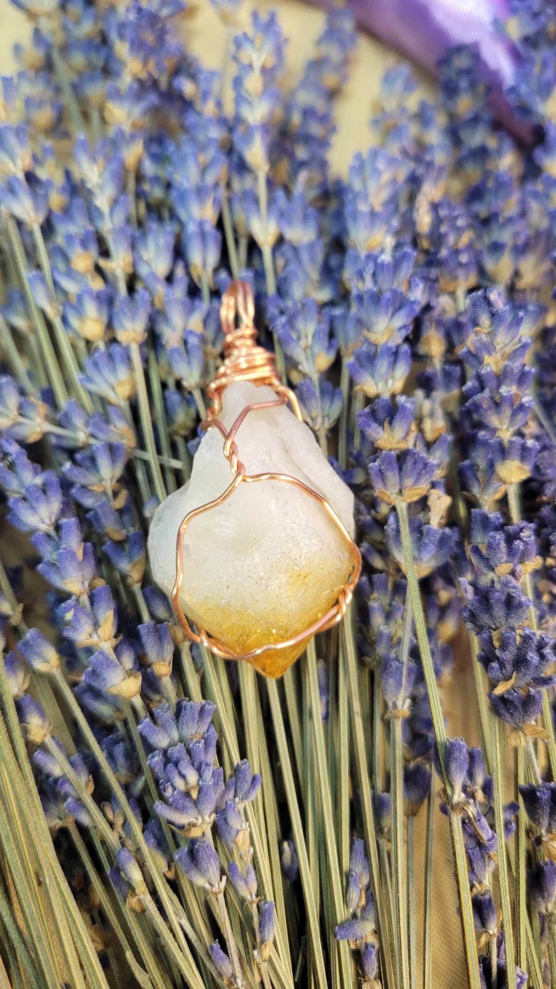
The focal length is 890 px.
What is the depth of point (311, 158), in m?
0.140
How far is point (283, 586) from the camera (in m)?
0.104
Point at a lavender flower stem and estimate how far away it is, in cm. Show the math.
Location: (342, 765)
Edges: (340, 642), (344, 873)
Size in pixels = sqrt((344 - 340)^2 + (873 - 642)^2) = 231 px
Actual size ≈ 2.8 cm
Depth = focal length * actual size / size in pixels = 890 * 2.8 / 231 = 10.8 cm
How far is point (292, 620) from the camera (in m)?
0.105
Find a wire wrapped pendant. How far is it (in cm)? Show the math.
Location: (255, 516)
Edges: (243, 282), (261, 671)
Size in pixels = sqrt((261 - 243)^2 + (671 - 282)^2) = 389 px
Actual size ≈ 4.6 cm
Depth = focal length * actual size / size in pixels = 890 * 4.6 / 389 = 10.5 cm
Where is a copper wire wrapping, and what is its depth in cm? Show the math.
Location: (254, 373)
Edges: (236, 281), (269, 649)
Size in pixels = sqrt((269 - 236)^2 + (649 - 281)^2) = 369 px
Actual size ≈ 4.8 cm
Depth = focal length * actual size / size in pixels = 890 * 4.8 / 369 = 11.6 cm
